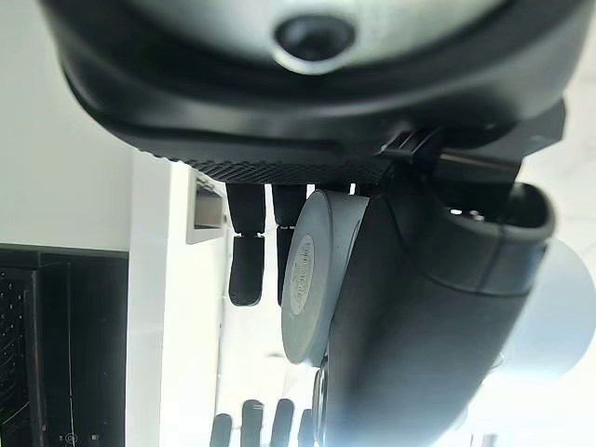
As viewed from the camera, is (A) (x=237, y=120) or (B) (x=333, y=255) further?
(B) (x=333, y=255)

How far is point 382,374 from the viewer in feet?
0.20

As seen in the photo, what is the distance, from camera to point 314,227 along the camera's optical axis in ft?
0.34

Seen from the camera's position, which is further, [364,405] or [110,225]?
[110,225]

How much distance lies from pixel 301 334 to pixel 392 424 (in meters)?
0.04

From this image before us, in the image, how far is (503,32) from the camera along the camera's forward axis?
39 mm

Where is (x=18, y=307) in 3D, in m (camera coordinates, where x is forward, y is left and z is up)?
(0.320, 0.339, -0.083)

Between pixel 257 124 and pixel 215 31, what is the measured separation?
0.01m

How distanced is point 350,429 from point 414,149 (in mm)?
69

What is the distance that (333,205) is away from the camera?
3.66 inches

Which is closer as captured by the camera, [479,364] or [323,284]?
[479,364]

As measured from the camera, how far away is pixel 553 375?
100 millimetres

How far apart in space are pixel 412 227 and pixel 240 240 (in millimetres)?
123

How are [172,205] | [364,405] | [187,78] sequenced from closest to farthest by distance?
[187,78], [364,405], [172,205]

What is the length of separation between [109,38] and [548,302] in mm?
137

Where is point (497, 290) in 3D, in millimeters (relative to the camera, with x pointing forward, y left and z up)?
(49, -32, -9)

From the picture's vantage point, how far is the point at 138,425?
12.86 inches

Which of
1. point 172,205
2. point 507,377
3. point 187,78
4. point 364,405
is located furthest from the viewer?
point 172,205

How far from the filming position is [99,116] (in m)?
0.06

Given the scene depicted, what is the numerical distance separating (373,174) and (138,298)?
311mm

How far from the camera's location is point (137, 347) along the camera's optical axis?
1.033 ft

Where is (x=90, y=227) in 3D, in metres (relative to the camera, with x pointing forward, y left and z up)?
(0.323, 0.254, 0.009)

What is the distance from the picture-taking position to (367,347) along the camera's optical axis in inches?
2.43
